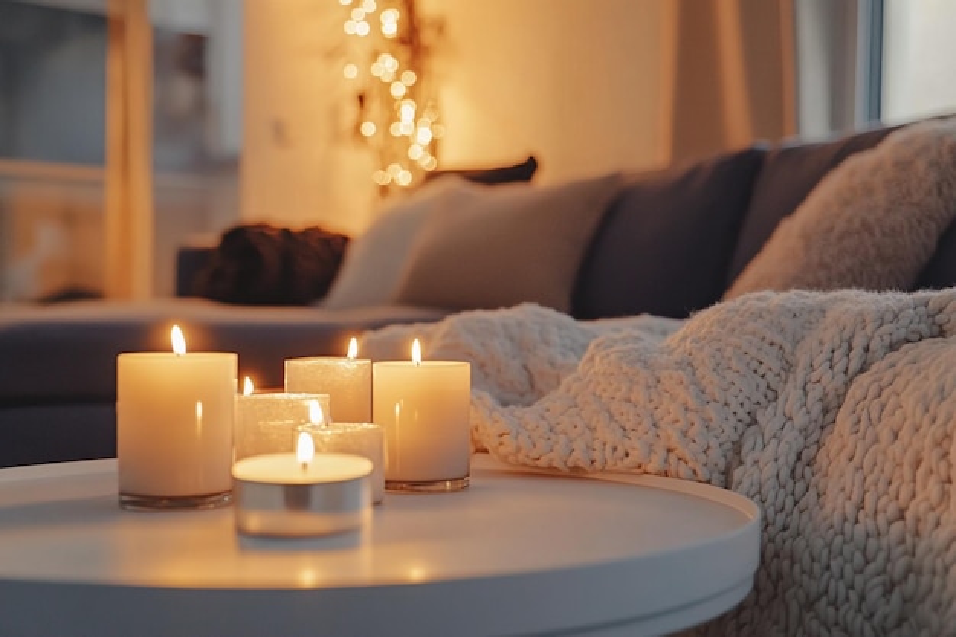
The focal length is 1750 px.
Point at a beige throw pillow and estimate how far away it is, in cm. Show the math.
Position in the image: (507, 246)
Edge pixels: (396, 295), (619, 191)
Size in pixels = sqrt((619 - 396)^2 + (295 - 191)^2) = 246 px
Actual size ≈ 52.2 cm
Distance from the camera = focal length * actual size / size in pixels = 1750 * 52.2 / 246 = 371.3 cm
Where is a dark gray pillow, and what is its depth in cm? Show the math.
Position in the image: (668, 240)
Edge pixels: (584, 318), (762, 150)
Size in pixels = sqrt((762 - 584)^2 + (318 - 150)^2) = 245 px
Actual size ≈ 47.8 cm
Distance from the camera = focal length * actual size / size in pixels = 1750 * 47.8 / 245 = 341.4 cm
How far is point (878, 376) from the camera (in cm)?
203.2
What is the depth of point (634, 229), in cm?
352.9
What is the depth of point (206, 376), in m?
2.020
